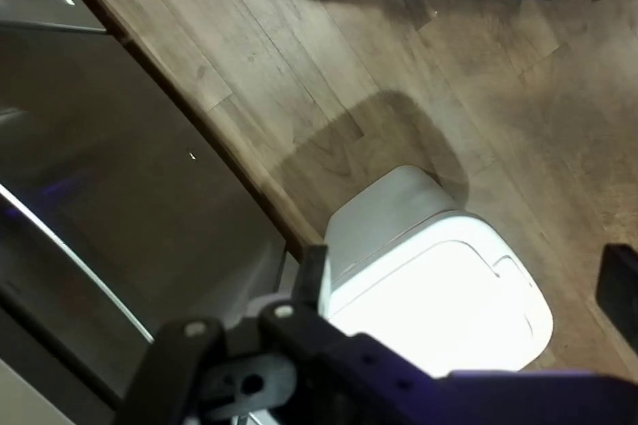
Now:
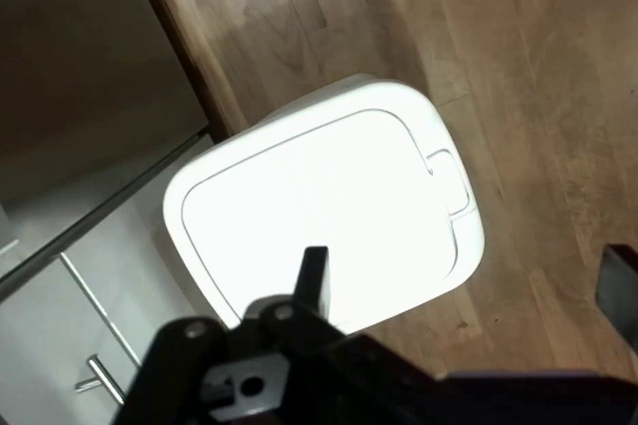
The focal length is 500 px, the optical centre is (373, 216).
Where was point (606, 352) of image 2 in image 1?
out of view
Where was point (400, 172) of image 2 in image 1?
[475, 282]
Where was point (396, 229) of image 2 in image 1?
[481, 325]
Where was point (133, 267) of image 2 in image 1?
hidden
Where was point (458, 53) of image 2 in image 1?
[479, 130]
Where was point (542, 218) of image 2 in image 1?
[586, 248]
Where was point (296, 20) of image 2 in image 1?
[337, 137]
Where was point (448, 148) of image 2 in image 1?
[508, 253]
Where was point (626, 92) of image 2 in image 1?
[635, 126]
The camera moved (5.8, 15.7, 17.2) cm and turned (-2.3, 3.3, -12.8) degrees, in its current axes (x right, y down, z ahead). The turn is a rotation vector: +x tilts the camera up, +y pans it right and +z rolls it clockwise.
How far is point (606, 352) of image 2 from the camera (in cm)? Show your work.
Same point in image 1: out of view, so can't triangulate
Estimated depth ≈ 149.4 cm
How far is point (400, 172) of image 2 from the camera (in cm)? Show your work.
Same point in image 1: (475, 282)
Lens distortion: small
Without the rotation = (475, 282) rotated by (2.3, -3.3, 12.8) degrees = (430, 279)
Disparity in y = 279 - 172 = 107 px
Pixels from centre = 279 - 216 = 63 px
Depth = (focal length · move down - pixels from centre · move ahead) / disparity = (500 · 15.7 - 63 · 17.2) / 107 = (7850 - 1083.6) / 107 = 6766.4 / 107 = 63.2 cm
